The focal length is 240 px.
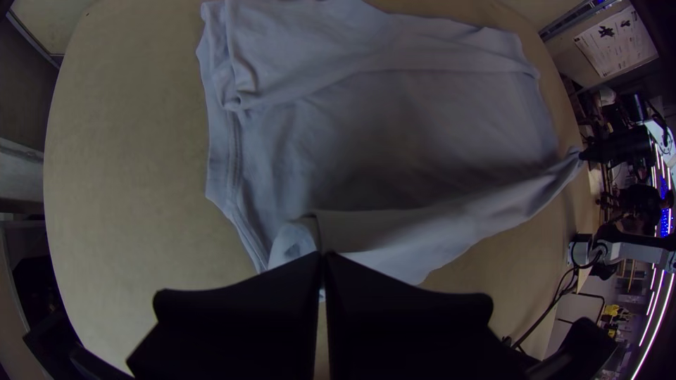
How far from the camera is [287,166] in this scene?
214mm

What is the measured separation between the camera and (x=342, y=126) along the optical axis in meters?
0.226

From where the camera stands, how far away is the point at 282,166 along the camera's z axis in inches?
8.36

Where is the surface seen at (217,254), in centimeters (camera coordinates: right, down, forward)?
(-9.3, 5.5, 19.8)

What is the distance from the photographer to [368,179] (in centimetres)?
22.9

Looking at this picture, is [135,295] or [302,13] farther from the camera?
[302,13]

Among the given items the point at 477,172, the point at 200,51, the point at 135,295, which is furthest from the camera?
the point at 477,172

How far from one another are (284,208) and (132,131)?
18.1 centimetres

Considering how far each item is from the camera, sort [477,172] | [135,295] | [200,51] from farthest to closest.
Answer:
[477,172] → [200,51] → [135,295]

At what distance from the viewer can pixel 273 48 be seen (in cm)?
20.7

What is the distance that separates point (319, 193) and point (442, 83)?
8.47 inches

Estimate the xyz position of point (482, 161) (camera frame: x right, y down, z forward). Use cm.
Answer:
(20.0, -3.9, 25.6)

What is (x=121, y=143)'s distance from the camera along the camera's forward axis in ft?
0.603

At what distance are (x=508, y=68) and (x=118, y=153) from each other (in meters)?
0.578

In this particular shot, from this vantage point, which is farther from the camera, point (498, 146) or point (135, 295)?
point (498, 146)

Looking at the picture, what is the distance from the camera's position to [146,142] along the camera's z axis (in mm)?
191

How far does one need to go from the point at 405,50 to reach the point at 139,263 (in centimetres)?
37.8

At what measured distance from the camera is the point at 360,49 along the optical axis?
0.231 m

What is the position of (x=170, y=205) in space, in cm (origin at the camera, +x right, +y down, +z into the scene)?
(-14.0, 1.1, 19.2)

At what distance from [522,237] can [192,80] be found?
492mm

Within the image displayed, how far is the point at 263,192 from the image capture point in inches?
8.12

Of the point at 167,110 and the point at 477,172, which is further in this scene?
the point at 477,172

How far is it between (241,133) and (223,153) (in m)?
0.024
